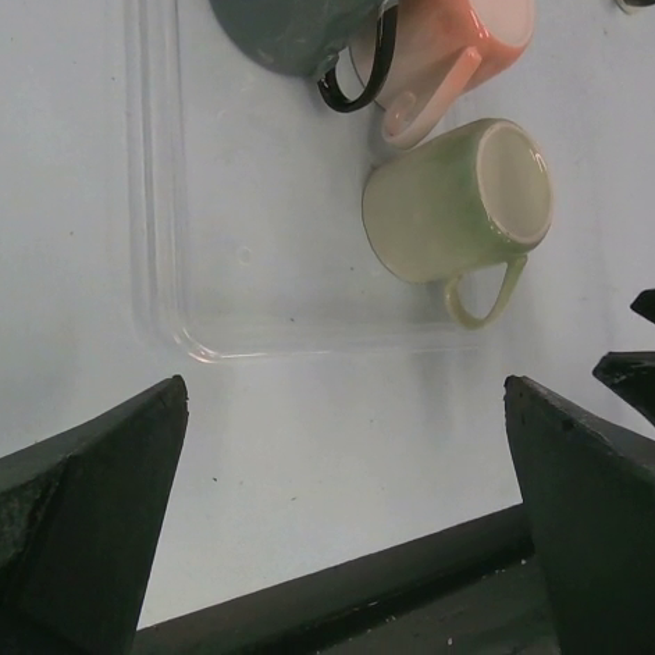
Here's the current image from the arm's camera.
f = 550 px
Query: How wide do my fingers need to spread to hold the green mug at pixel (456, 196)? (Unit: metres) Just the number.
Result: 0.098
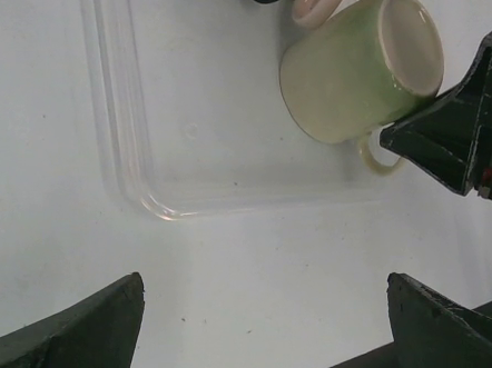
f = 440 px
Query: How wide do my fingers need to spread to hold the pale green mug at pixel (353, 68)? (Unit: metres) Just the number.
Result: 0.118
